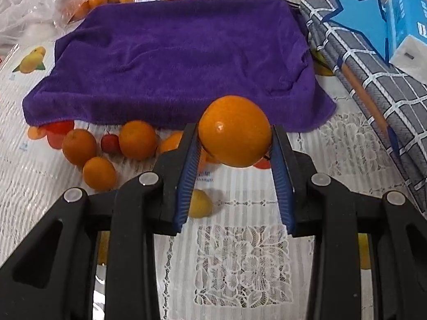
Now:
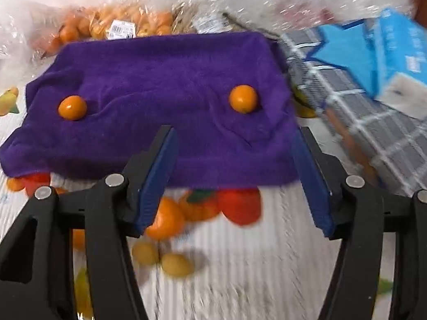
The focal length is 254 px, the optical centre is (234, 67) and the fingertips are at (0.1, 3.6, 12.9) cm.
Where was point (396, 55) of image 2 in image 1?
[408, 21]
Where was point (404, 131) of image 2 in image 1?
[414, 93]
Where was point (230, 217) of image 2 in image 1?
[250, 159]
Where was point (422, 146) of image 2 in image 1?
out of view
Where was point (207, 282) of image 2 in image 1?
[223, 224]
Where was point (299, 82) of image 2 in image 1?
[318, 44]
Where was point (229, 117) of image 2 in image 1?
[251, 69]
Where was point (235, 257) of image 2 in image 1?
[252, 199]
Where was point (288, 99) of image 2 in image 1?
[306, 52]
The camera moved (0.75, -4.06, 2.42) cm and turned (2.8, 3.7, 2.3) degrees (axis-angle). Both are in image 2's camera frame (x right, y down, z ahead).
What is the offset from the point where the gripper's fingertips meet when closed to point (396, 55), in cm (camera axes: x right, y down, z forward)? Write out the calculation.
Same point in image 1: (408, 21)
Lens distortion: too large to triangulate
Depth ≈ 26.4 cm
Right of the camera ≈ 19.6 cm
Down from the camera ≈ -1.4 cm
Offset = (right, down, depth) − fingertips = (19.6, -1.4, 26.4) − (0.1, 3.6, 12.9) = (19.5, -5.0, 13.5) cm
If I closed now, would that point be between the fingertips? no
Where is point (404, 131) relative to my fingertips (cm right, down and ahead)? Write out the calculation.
Same point in image 1: (414, 93)
Lens distortion: too large to triangulate
Depth ≈ 25.1 cm
Right of the camera ≈ 20.6 cm
Down from the camera ≈ 7.8 cm
Offset = (right, down, depth) − fingertips = (20.6, 7.8, 25.1) − (0.1, 3.6, 12.9) = (20.5, 4.2, 12.2) cm
If I closed now, would that point be between the fingertips? no
